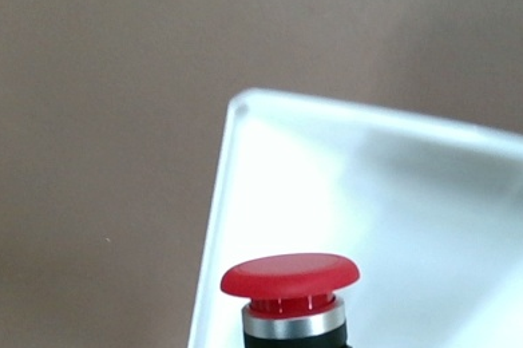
Depth to the red button, please. [meters] Leave out the unit. 0.140
Please tell me how long the red button is. [meters] Leave out the unit. 0.038
